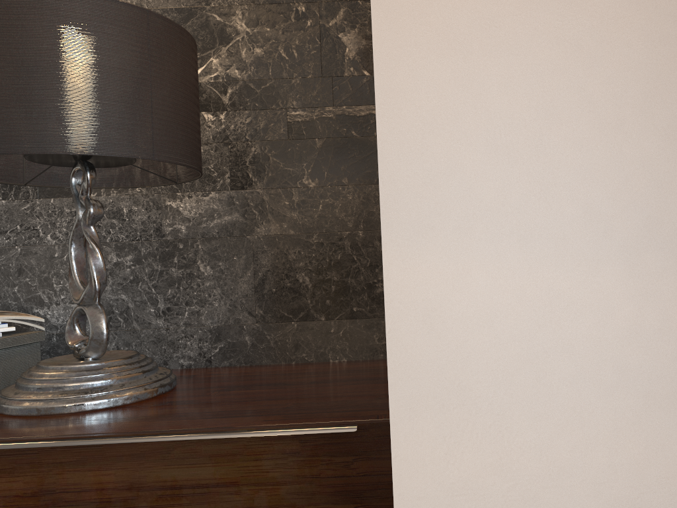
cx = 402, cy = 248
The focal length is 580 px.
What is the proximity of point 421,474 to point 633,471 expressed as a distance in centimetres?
34

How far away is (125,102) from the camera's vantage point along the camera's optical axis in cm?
132

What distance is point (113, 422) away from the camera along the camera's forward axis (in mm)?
1228

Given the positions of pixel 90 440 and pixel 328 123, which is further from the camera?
pixel 328 123

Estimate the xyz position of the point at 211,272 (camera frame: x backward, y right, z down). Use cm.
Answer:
(-184, -61, 8)

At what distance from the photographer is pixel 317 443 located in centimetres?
114

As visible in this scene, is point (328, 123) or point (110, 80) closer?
point (110, 80)

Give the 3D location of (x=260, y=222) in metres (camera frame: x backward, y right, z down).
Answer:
(-1.85, -0.45, -0.08)

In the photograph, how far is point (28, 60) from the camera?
48.6 inches

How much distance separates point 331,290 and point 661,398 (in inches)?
44.4

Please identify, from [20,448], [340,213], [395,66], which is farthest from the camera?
[340,213]

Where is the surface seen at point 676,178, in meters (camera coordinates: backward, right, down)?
(-0.93, 0.44, -0.11)

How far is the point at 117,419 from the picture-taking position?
49.4 inches

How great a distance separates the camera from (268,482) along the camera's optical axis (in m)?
1.14

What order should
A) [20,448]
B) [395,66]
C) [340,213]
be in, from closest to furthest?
[395,66], [20,448], [340,213]

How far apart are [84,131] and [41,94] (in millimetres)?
108

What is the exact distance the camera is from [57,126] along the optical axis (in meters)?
1.25

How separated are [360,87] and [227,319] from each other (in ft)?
2.79

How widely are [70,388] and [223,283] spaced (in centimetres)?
57

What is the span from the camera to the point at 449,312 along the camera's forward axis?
2.93ft

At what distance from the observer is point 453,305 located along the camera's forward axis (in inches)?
35.2

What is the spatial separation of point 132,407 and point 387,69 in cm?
100
